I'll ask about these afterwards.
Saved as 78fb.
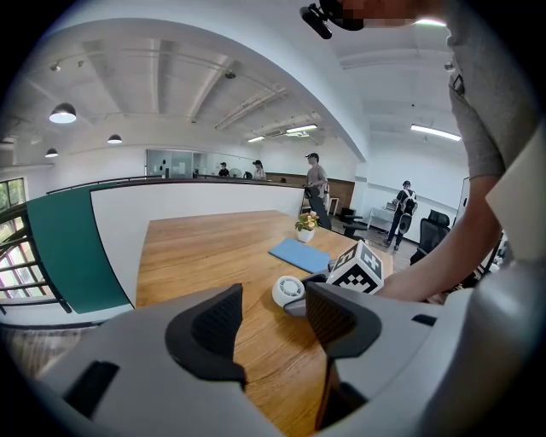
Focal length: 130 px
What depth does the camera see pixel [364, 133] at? 2.66 m
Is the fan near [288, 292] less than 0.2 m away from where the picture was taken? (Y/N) N
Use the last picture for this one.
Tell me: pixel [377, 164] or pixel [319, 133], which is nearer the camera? Pixel [377, 164]
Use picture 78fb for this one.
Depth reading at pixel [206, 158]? 5.50 m
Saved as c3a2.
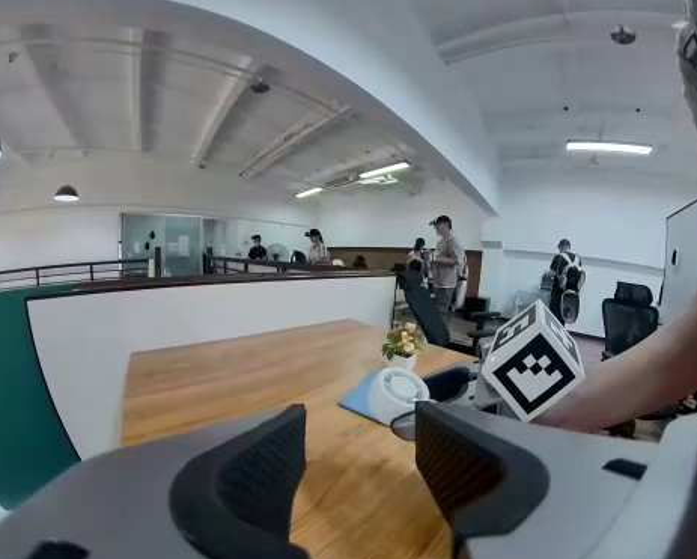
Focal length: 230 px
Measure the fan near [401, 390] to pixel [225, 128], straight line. 5.48 m
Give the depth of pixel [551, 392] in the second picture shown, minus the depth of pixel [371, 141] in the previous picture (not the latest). -3.12 m
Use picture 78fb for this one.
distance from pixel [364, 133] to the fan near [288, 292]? 4.27 m
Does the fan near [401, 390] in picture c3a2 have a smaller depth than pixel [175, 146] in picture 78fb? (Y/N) Y
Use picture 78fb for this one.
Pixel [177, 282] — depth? 0.28 m
